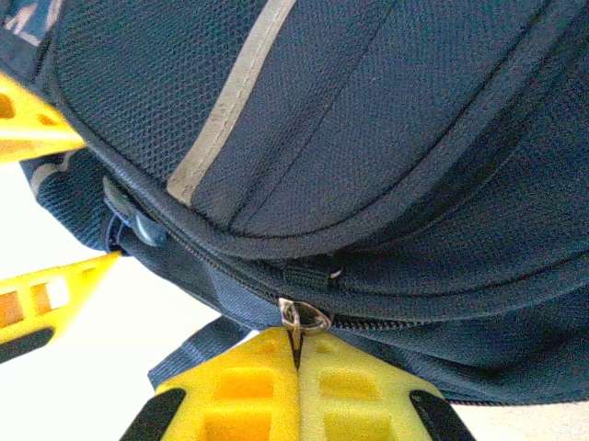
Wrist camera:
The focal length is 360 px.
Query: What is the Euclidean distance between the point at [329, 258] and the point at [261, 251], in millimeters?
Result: Approximately 17 mm
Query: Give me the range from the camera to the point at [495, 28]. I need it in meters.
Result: Approximately 0.080 m
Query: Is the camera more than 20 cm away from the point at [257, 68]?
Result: No
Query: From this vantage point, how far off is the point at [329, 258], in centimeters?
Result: Approximately 9.2 cm
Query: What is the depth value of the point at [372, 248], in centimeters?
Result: Approximately 9.4 cm
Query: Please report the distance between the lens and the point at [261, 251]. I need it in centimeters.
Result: Approximately 9.0 cm
